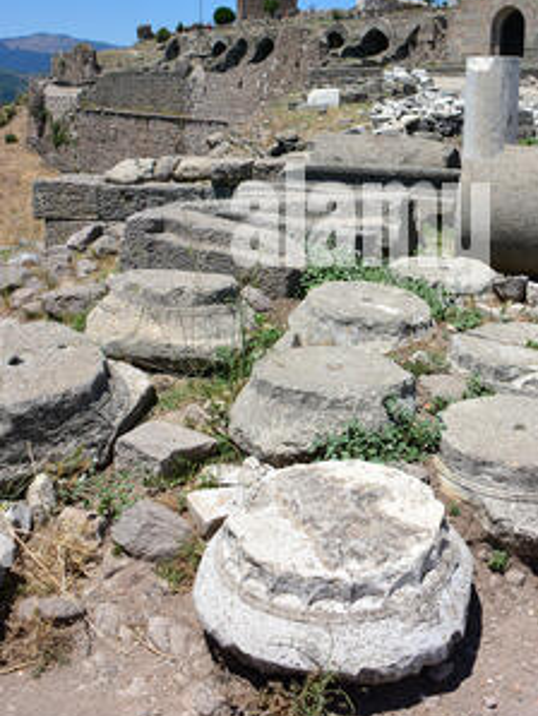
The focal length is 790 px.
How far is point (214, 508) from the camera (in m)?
3.23
